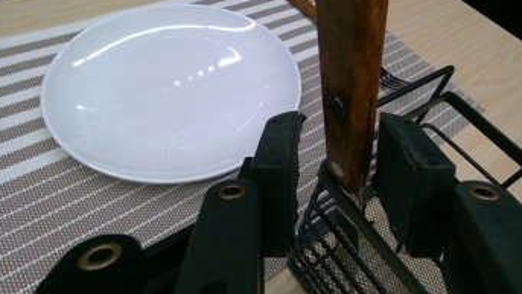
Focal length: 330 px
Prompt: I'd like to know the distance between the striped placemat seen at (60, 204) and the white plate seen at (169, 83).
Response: 4.8 inches

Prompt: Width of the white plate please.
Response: 7.7 inches

